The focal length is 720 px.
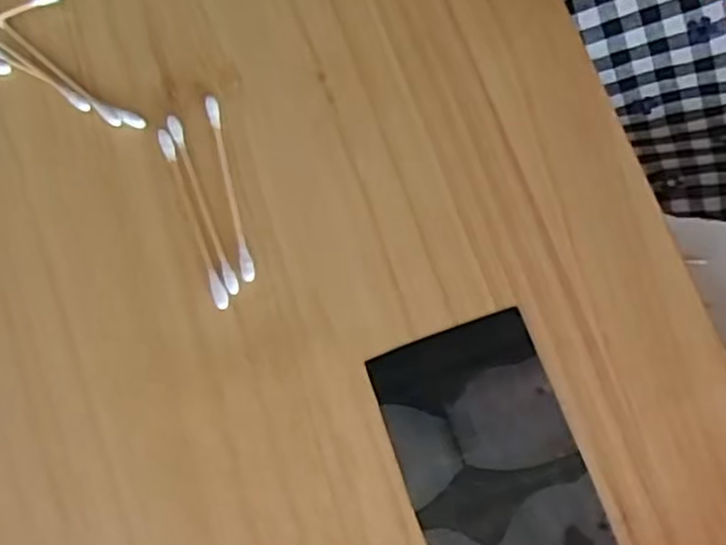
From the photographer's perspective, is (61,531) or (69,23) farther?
(69,23)

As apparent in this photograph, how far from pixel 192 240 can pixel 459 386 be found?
0.364ft

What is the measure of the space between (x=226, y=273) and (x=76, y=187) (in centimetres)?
6.5

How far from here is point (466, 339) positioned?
264mm

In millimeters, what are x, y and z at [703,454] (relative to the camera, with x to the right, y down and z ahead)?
(121, 64, 260)

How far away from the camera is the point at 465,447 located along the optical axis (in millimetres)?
258

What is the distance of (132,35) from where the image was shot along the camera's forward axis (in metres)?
0.281

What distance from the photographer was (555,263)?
26.9cm

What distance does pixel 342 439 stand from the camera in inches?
10.11

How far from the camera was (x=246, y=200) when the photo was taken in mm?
268

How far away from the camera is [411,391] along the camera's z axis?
26.1 cm

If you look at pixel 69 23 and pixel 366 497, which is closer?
pixel 366 497

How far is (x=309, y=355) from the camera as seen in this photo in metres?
0.261

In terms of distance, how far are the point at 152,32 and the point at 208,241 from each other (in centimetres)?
8.8

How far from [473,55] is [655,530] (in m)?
0.185

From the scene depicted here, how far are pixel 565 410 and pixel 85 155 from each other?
0.655 feet

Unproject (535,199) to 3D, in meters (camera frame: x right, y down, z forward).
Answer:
(0.064, -0.027, 0.272)

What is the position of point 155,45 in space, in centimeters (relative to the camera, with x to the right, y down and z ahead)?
(-8.1, -8.9, 28.1)

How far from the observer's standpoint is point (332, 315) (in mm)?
263

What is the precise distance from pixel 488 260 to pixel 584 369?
0.170ft

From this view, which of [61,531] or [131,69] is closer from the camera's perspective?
[61,531]
